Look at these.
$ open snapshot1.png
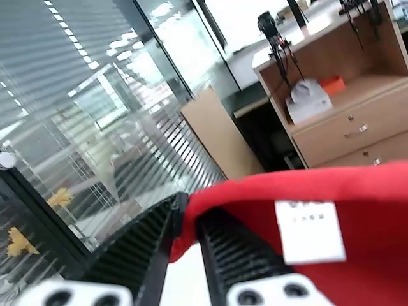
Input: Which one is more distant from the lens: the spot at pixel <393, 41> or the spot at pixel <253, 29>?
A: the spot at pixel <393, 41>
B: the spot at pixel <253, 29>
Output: B
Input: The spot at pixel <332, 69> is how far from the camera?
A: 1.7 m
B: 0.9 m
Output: A
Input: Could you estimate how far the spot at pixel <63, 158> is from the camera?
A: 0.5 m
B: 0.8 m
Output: B
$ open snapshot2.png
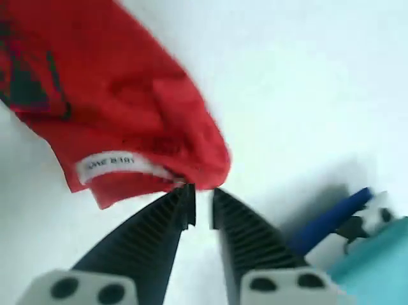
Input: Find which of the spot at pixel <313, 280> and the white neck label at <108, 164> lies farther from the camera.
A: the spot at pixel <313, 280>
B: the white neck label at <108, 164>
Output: B
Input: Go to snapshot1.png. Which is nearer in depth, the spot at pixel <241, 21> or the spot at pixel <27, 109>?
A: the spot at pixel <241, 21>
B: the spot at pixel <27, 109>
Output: B
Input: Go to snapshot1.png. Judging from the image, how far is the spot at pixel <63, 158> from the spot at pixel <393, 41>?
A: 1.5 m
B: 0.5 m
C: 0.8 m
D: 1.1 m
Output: A
